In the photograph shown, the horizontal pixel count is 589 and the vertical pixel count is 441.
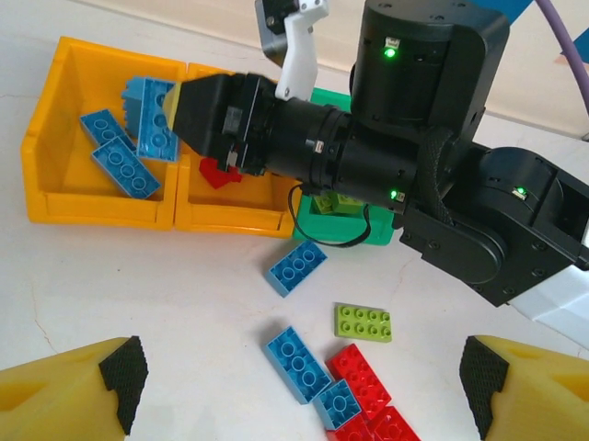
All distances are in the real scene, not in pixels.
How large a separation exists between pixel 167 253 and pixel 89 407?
0.304 m

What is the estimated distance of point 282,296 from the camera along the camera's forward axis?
37.3cm

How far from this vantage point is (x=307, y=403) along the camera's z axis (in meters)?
0.338

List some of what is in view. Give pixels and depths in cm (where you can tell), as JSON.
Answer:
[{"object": "white table", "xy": [167, 304], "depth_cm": 34.0}, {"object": "bright green bin", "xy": [317, 227], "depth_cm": 38.3}, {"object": "red brick", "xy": [218, 174]}, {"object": "lime green brick", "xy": [338, 203], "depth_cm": 42.2}]

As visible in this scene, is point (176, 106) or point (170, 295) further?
point (170, 295)

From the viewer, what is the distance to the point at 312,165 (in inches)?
9.43

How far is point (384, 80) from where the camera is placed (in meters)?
0.184

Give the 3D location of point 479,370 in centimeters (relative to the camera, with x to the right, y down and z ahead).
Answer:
(4.4, 3.6, 8.5)

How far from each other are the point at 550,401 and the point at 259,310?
0.321 m

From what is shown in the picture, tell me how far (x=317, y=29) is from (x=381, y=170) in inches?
17.31

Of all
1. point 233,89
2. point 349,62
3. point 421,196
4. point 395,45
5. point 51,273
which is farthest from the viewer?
point 349,62

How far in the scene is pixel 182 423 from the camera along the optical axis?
29.9 centimetres

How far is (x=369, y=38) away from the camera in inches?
7.02

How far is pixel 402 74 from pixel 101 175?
1.059 feet

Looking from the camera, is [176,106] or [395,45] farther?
[176,106]

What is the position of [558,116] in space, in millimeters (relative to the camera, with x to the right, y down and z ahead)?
(550, -217, 748)

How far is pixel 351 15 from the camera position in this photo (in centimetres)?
54.8

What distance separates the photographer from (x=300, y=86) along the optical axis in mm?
260
